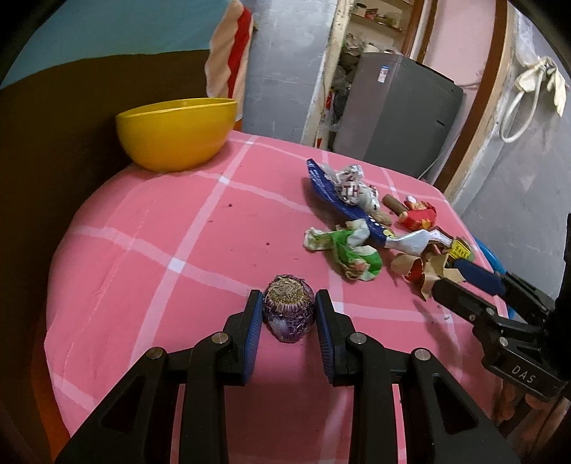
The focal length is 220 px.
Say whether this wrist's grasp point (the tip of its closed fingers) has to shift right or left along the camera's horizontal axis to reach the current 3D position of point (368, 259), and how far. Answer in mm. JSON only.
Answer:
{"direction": "right", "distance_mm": 59}

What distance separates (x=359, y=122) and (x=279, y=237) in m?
1.217

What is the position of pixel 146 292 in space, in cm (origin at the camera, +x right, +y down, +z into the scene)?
(-8.2, 3.0, 10.6)

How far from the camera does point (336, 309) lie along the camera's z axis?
0.434 ft

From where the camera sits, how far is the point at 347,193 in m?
0.193

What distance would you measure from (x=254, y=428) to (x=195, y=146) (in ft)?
0.710

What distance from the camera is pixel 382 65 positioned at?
78.0 centimetres

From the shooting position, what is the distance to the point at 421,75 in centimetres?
68.8

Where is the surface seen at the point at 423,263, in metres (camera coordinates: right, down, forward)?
(0.115, 0.020, 0.158)

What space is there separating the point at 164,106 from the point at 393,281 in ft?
1.075

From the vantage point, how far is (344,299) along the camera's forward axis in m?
0.140

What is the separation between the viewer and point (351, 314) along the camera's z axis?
13.2 cm

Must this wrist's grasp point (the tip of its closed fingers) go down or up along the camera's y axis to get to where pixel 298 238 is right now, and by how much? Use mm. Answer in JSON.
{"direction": "up", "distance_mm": 36}

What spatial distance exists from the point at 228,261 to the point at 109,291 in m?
0.083

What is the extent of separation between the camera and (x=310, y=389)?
0.307 feet

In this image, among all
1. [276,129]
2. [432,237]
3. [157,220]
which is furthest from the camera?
[276,129]

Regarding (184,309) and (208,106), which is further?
(208,106)

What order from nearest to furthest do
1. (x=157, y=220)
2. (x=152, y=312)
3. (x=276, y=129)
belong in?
(x=152, y=312) < (x=157, y=220) < (x=276, y=129)

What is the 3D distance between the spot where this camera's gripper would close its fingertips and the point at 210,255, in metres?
0.057

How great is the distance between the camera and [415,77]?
70.7cm

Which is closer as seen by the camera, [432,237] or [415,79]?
[432,237]

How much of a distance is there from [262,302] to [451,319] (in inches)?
6.23

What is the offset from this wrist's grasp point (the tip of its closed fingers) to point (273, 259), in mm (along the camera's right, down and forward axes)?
(-9, -22, 21)

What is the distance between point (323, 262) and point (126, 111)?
25.1cm

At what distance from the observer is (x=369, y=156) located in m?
1.062

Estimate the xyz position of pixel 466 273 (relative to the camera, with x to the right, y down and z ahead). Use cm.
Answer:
(16.0, 2.9, 14.5)
